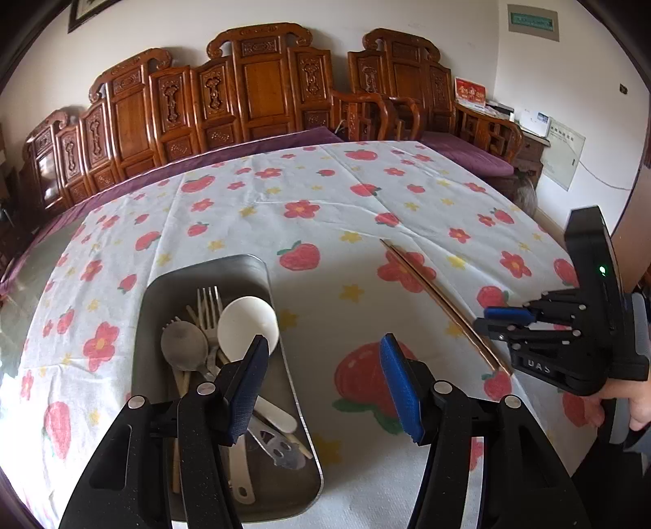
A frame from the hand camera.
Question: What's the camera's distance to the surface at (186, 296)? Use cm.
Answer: I'd say 22.4 cm.

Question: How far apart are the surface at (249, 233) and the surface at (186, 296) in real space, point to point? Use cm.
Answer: Just about 13.6 cm.

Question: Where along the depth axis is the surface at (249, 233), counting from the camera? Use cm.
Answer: Somewhere near 32.9 cm.

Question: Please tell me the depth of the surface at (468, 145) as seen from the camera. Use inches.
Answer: About 40.4 in from the camera.

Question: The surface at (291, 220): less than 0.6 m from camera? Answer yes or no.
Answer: yes

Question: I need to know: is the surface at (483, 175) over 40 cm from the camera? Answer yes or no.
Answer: yes

